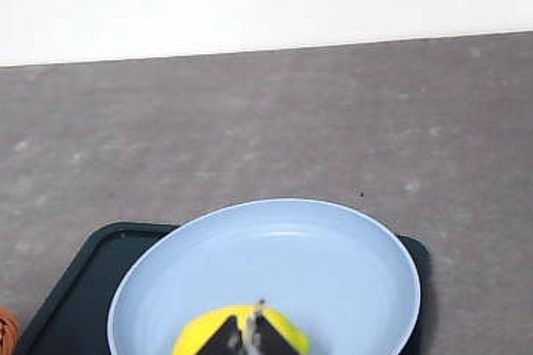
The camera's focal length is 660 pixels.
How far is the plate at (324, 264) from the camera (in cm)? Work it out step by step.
Real size ≈ 19.9 cm
Edge pixels: (113, 299), (419, 297)
Size in pixels = √((419 - 113)² + (299 - 297)²) = 306 px
Depth = focal length · real size / size in pixels = 660 · 19.9 / 306 = 42.9 cm
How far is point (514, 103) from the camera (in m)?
0.61
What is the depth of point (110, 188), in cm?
62.0
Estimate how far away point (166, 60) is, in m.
0.84
